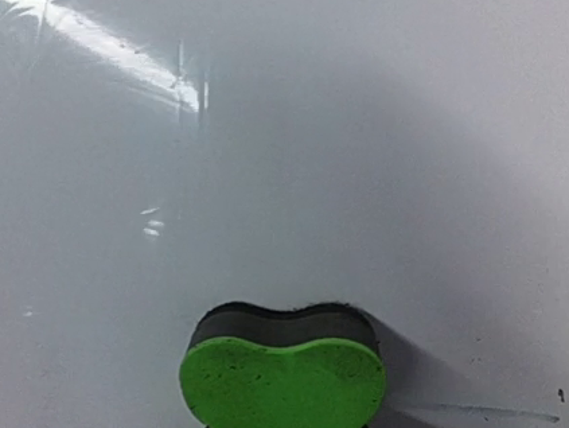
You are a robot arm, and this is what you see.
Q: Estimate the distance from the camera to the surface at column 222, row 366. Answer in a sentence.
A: Judging by eye, the surface at column 222, row 366 is 7.9 centimeters from the camera.
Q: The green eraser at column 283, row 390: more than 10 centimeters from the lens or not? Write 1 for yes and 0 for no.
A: 0
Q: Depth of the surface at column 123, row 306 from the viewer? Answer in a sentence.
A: The distance from the camera to the surface at column 123, row 306 is 10.1 centimeters.
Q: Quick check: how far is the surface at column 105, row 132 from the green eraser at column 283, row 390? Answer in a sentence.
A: Between the surface at column 105, row 132 and the green eraser at column 283, row 390, the distance is 6.5 centimeters.
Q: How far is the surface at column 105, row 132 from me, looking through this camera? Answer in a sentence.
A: In camera coordinates, the surface at column 105, row 132 has a depth of 9.5 centimeters.
